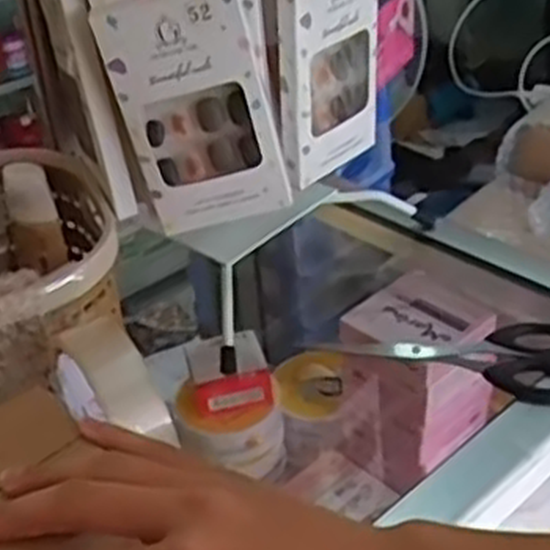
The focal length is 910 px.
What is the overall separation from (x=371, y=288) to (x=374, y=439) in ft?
0.463

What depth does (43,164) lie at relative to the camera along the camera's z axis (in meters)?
0.522

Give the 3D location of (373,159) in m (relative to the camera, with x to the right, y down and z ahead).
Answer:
(0.087, -0.102, 0.809)

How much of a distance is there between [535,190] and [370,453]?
0.281 meters

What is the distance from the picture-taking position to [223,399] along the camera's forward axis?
0.675 metres

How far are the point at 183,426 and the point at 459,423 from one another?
0.203 meters

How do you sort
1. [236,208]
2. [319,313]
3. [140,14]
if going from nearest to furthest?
[140,14], [236,208], [319,313]

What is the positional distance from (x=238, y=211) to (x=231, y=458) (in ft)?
0.884

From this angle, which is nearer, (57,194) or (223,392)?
(57,194)

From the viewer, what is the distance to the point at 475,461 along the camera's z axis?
0.466 metres

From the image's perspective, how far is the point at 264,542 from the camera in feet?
0.993

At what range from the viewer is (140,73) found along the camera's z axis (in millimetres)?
424

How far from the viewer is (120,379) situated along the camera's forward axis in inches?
17.60

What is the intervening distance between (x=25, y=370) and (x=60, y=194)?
147 millimetres

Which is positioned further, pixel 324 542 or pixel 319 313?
pixel 319 313

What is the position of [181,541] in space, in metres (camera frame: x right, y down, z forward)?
(-0.030, 0.085, 0.288)

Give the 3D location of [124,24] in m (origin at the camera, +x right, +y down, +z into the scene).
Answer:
(-0.068, -0.114, 0.411)

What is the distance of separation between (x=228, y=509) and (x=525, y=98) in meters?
1.063

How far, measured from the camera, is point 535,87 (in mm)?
1233

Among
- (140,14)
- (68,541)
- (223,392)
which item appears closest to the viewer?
(68,541)

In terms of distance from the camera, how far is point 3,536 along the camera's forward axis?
1.018ft

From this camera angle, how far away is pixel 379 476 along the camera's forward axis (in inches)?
26.62
